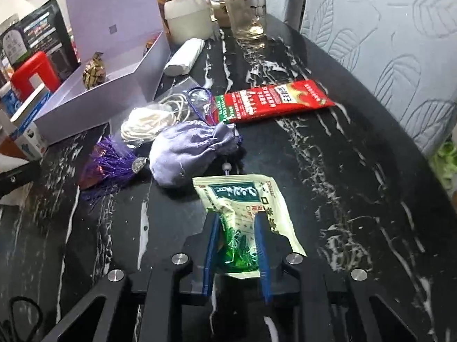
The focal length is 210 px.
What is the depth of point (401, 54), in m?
0.204
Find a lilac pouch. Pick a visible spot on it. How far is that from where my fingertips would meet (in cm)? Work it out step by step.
Where the fingertips would meet: at (238, 219), depth ≈ 12.9 cm
Lilac pouch: at (189, 150), depth ≈ 15.8 cm
Ahead = object depth - fingertip depth = 15.8 - 12.9 = 2.9 cm
Right of the fingertips ≈ -3.7 cm
Down from the fingertips ≈ -4.5 cm
Straight-line distance = √(ahead² + right² + down²) = √(2.9² + (-3.7)² + (-4.5)²) = 6.5 cm
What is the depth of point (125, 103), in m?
0.251
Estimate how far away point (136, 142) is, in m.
0.203
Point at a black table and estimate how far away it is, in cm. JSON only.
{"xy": [362, 201], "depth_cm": 14.0}
